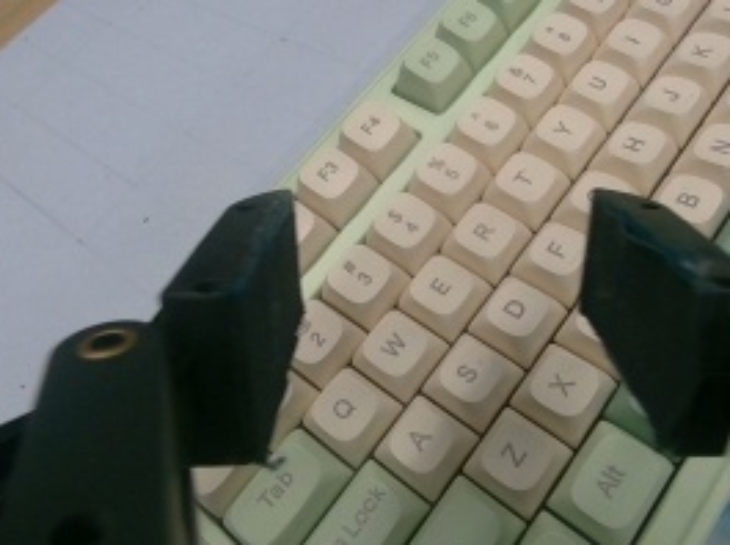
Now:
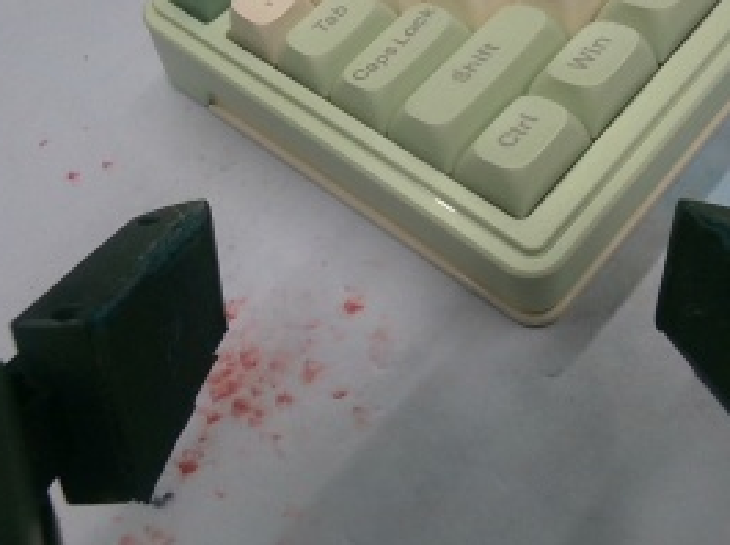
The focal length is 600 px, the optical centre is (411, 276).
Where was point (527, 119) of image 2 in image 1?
out of view
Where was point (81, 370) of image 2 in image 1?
on the gripper
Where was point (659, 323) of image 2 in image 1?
on the gripper
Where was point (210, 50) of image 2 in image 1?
hidden
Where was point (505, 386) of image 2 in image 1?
out of view
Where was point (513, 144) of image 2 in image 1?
out of view
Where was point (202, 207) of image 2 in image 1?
on the gripper
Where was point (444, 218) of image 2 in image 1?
out of view
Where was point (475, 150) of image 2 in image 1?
out of view
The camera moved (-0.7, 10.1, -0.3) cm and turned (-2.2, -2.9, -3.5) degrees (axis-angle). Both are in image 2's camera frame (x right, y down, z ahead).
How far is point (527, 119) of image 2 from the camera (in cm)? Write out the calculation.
Same point in image 1: out of view, so can't triangulate
Depth ≈ 11.6 cm
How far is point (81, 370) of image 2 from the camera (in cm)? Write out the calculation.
Same point in image 1: it moves with the camera, so can't triangulate
Depth ≈ 6.9 cm
